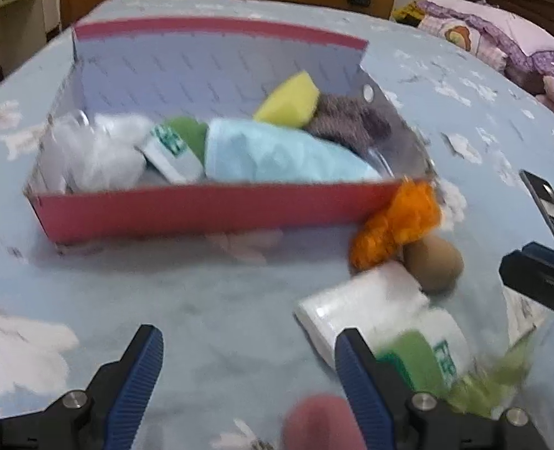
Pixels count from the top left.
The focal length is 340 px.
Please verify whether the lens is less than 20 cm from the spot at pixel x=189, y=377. yes
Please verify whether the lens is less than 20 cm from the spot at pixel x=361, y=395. yes
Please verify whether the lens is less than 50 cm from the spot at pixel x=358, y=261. yes
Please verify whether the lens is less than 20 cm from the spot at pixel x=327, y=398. yes
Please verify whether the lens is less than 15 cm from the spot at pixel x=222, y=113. no
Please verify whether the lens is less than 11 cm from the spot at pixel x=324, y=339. no
